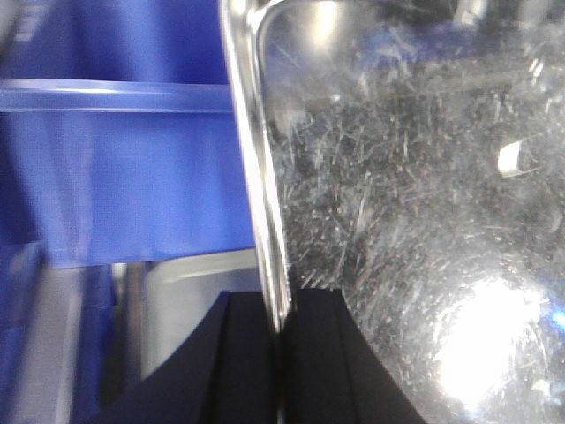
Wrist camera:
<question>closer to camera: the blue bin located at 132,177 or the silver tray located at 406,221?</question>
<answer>silver tray</answer>
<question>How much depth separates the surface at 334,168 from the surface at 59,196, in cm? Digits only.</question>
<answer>18.2</answer>
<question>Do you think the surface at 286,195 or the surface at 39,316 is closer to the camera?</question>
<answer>surface at 286,195</answer>
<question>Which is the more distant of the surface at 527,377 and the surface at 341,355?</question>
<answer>surface at 527,377</answer>
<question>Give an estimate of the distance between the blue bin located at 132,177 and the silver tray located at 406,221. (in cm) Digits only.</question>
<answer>24.2</answer>
